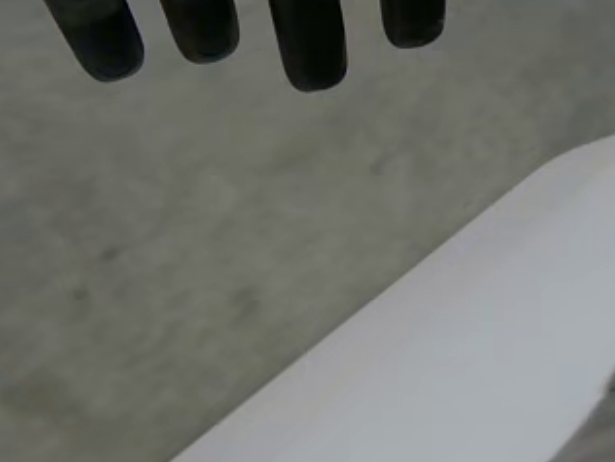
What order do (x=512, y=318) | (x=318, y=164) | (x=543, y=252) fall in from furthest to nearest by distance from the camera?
(x=318, y=164) → (x=543, y=252) → (x=512, y=318)

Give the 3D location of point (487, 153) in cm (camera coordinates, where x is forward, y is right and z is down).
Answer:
(86.8, 20.8, -9.0)

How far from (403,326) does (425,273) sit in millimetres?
118

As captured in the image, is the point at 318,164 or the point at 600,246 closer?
the point at 600,246

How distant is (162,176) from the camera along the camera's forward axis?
0.686 m

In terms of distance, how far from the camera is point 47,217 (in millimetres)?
638

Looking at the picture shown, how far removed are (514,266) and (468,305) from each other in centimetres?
6.2

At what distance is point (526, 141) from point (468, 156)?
0.323 feet

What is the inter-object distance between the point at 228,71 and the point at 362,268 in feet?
0.736

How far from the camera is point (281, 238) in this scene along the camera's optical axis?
0.729 metres

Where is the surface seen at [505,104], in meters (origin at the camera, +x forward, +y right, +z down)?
(0.893, 0.235, -0.151)

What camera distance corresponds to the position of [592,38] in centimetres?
98.9

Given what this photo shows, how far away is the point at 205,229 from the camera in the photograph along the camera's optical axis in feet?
2.284

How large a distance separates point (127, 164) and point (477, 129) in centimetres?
39.8

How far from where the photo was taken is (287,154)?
2.447 feet

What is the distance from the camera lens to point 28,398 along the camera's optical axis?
0.608 m

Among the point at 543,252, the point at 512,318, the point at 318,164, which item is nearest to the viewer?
the point at 512,318

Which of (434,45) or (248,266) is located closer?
(248,266)

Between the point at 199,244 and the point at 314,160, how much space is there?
0.476ft

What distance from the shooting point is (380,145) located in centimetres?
79.9

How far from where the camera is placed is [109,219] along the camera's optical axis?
0.660 m

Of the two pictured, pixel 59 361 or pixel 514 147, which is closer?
pixel 59 361

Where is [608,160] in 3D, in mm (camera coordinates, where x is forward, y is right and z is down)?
(752, 308, -73)
